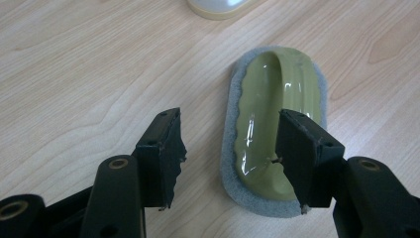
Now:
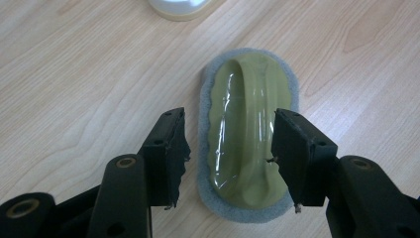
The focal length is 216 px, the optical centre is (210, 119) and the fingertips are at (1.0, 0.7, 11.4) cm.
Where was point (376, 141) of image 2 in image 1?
[402, 151]
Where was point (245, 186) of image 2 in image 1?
[274, 174]
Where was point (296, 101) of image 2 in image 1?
[324, 100]
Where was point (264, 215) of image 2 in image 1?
[289, 210]
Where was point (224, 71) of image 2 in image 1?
[256, 63]
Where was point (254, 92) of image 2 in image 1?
[291, 82]
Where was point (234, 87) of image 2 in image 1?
[266, 79]
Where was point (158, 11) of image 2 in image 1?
[194, 7]
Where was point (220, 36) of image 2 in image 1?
[250, 36]
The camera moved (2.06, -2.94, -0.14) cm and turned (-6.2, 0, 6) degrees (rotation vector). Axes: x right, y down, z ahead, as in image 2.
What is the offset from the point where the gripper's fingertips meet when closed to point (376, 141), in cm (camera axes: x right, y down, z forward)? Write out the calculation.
Same point in image 1: (402, 151)
Lens distortion: small
Without the rotation = (402, 151) rotated by (6.2, 0, -6) degrees = (402, 107)
Disparity in y = 107 − 141 = -34 px
Pixels from centre = 107 − 119 = -12 px
Depth = (focal length × move down − pixels from centre × move ahead) ÷ disparity = (216 × (-2.94) − (-12) × (-0.14)) ÷ (-34) = (-635.04 − 1.68) ÷ (-34) = -636.72 ÷ (-34) = 18.7 cm
Right of the camera ≈ 14.6 cm
Down from the camera ≈ 1.9 cm
From the fingertips = (right, down, depth) − fingertips = (14.6, 1.9, 18.7) − (1.0, 0.7, 11.4) = (13.6, 1.2, 7.3) cm
Between the fingers? no
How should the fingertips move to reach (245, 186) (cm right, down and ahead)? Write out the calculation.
Same point in image 1: (274, 174)
Lens distortion: small
Without the rotation = (274, 174) rotated by (6.2, 0, -6) degrees = (277, 143)
Disparity in y = 143 − 186 = -43 px
Pixels from centre = 143 − 119 = 24 px
Depth = (focal length × move down − pixels from centre × move ahead) ÷ disparity = (216 × (-2.94) − 24 × (-0.14)) ÷ (-43) = (-635.04 − (-3.36)) ÷ (-43) = -631.68 ÷ (-43) = 14.7 cm
Right of the camera = (x − centre x) × depth ÷ focal length = (245 − 210) × 14.7 ÷ 216 = 2.4 cm
Down from the camera = (y − centre y) × depth ÷ focal length = (186 − 119) × 14.7 ÷ 216 = 4.6 cm
From the fingertips = (right, down, depth) − fingertips = (2.4, 4.6, 14.7) − (1.0, 0.7, 11.4) = (1.4, 3.9, 3.3) cm
Between the fingers? no
